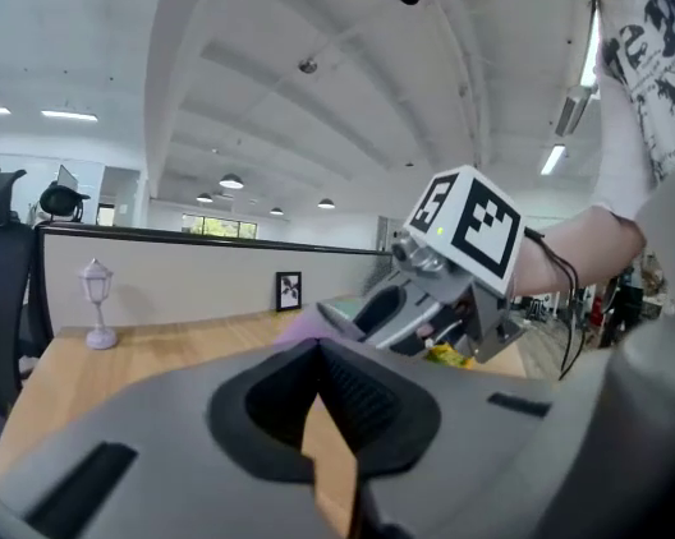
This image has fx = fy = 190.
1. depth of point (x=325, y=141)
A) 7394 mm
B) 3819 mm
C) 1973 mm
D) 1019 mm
B
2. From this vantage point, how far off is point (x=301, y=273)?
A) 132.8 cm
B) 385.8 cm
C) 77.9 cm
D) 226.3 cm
C
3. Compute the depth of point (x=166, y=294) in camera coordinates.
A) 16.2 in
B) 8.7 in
A
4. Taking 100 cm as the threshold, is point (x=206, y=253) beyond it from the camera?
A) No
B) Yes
A
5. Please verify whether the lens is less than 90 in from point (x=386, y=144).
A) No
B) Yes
A
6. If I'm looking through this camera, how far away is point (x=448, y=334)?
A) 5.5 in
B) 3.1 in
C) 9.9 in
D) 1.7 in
A
